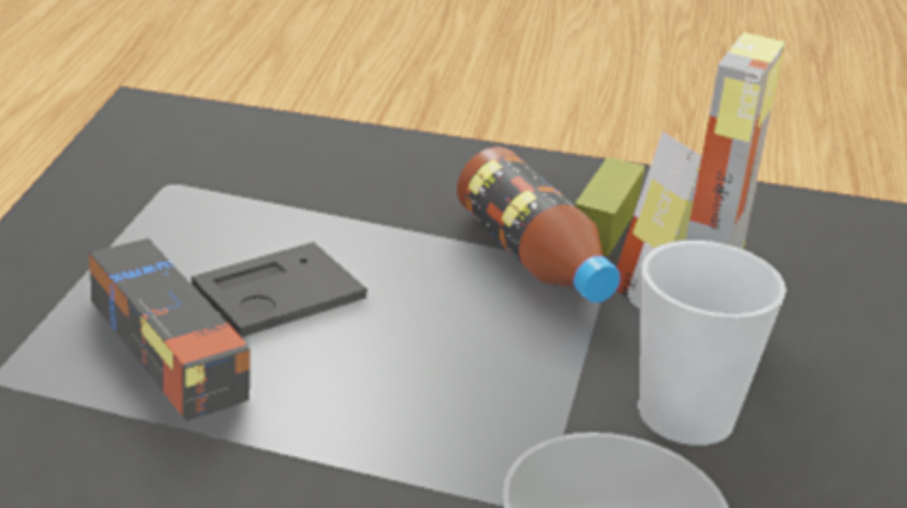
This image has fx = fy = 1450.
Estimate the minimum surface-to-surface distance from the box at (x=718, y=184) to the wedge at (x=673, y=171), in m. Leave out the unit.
0.006
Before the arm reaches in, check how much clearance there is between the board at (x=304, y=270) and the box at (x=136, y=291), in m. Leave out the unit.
0.026
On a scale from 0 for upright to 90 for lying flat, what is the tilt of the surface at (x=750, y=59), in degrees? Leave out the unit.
89
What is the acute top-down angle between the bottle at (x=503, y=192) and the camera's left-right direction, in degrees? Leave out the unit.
62
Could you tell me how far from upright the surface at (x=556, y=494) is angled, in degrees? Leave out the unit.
56
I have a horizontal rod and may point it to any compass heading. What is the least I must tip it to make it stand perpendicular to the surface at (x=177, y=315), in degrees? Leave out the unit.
90
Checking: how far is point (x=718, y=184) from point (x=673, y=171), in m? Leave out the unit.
0.063
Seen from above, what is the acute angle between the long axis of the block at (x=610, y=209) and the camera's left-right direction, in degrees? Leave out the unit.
68
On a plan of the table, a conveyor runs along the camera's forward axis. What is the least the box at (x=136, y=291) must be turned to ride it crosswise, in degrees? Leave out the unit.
55
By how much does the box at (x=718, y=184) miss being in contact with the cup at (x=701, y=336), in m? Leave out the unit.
0.044
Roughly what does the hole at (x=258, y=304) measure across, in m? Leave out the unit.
0.025
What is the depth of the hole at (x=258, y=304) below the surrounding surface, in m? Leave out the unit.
0.003
